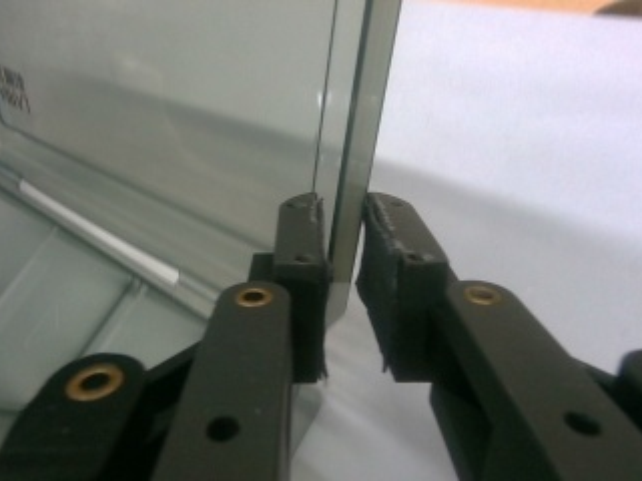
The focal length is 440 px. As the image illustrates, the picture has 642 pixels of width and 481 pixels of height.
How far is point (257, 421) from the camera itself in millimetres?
49

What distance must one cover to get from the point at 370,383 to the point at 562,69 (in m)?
0.135

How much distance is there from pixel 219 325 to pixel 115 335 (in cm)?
12.2

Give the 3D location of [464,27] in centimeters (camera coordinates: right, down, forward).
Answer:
(6.2, -9.2, 18.9)

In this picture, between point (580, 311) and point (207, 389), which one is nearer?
point (207, 389)

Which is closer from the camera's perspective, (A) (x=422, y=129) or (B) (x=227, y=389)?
(B) (x=227, y=389)

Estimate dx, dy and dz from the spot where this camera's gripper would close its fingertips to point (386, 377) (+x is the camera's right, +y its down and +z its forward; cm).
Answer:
(1.4, 3.5, 1.9)

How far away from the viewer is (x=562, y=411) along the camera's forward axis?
49 mm

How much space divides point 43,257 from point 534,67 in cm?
19.0

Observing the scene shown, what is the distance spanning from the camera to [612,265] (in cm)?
12.8

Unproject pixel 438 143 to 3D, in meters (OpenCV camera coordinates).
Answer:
(0.044, -0.037, 0.165)

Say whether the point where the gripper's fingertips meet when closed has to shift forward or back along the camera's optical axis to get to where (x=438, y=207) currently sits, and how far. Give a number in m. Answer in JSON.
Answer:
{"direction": "forward", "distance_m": 0.040}

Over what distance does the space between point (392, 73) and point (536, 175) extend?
7.7 cm

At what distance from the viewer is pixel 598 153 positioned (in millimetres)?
145

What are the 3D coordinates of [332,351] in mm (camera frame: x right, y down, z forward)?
(3, 36, 141)

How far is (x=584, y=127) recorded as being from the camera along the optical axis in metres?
0.150

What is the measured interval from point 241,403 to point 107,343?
5.41 inches

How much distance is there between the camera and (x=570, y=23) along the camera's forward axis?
17.3cm

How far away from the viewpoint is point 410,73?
186 mm

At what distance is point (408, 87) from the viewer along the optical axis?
0.599ft

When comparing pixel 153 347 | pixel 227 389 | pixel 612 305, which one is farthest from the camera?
pixel 153 347

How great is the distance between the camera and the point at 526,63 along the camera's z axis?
170mm

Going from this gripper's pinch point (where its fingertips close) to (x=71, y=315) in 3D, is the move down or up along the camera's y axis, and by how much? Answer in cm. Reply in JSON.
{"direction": "down", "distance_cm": 2.1}

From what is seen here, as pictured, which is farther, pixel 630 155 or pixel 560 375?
pixel 630 155

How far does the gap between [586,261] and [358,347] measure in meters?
0.073

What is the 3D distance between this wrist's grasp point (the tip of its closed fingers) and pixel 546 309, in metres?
0.063

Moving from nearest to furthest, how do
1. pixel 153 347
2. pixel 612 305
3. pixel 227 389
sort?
pixel 227 389 < pixel 612 305 < pixel 153 347
